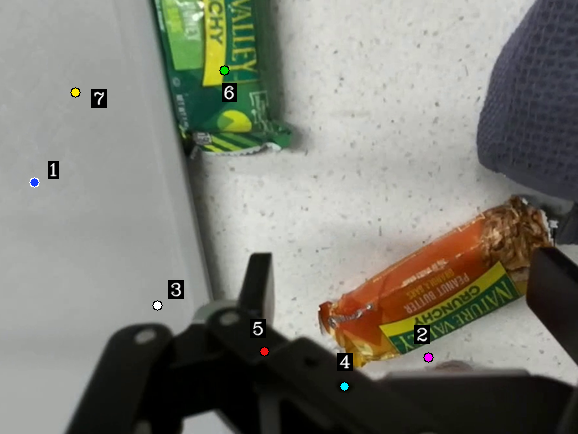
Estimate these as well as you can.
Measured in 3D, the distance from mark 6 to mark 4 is 14.2cm.
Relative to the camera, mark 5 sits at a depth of 9.8cm.
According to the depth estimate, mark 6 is 18.9cm from the camera.
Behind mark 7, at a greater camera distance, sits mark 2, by 5.7cm.
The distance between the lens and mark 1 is 23.6cm.
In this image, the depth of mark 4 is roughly 8.3cm.
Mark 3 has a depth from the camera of 26.3cm.
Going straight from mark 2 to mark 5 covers 20.4cm.
